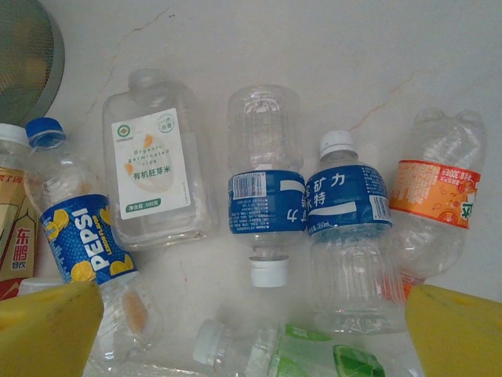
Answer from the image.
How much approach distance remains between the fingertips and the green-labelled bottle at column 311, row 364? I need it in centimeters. Approximately 6.7 centimeters.
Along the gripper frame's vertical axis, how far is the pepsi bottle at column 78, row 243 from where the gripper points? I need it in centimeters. In the gripper's frame, the vertical correction needed to align with the pepsi bottle at column 78, row 243 is 7.8 centimeters down.
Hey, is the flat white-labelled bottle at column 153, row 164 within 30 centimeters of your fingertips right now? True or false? True.
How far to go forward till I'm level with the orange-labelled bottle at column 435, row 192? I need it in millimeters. Something like 132 millimeters.
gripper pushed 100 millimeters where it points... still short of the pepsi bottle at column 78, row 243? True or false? True.
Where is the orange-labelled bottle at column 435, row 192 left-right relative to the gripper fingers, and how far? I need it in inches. My estimate is 5.3 inches to the right.
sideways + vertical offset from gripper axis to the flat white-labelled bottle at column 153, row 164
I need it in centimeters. Aligning the claw with the flat white-labelled bottle at column 153, row 164 in the gripper frame takes 8.3 centimeters to the left and 2.5 centimeters down.
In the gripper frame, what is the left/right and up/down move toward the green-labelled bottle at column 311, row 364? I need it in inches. The sideways and vertical offset from the gripper's axis to the green-labelled bottle at column 311, row 364 is 1.6 inches to the right and 5.2 inches down.
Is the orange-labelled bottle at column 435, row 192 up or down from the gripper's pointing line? In the end effector's frame, pointing straight at the orange-labelled bottle at column 435, row 192 requires the gripper to move down.
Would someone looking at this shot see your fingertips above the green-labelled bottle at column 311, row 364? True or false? True.
